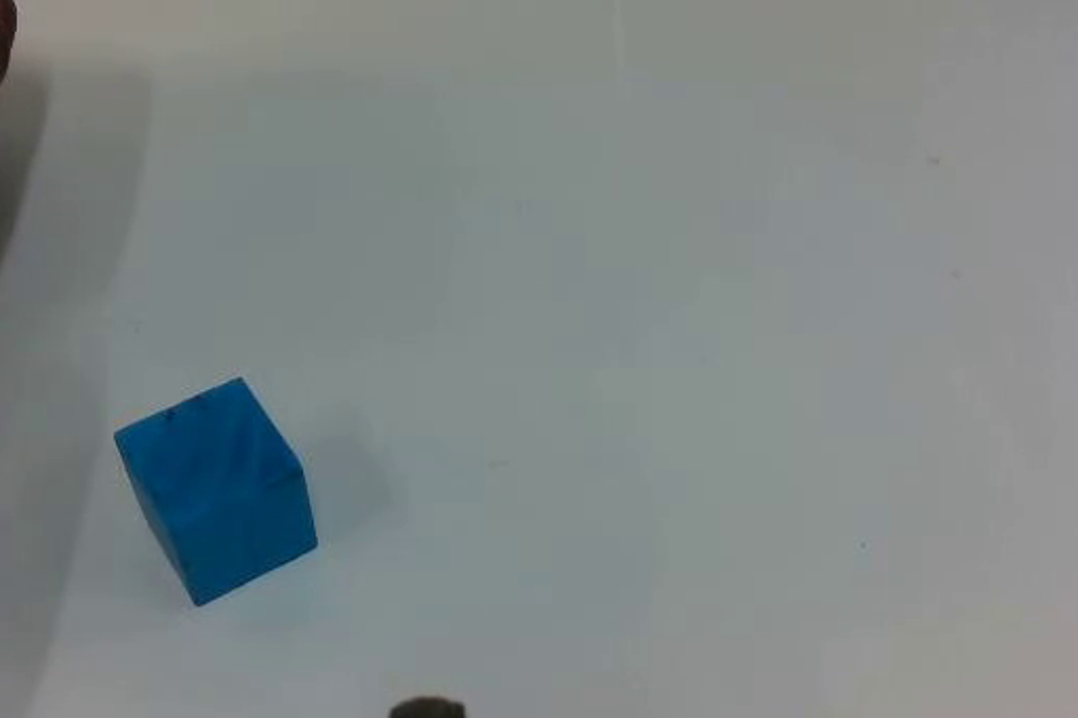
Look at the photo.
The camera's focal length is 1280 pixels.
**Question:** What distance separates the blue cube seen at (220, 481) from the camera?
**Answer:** 426 mm

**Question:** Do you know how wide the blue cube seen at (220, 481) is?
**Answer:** 53 mm

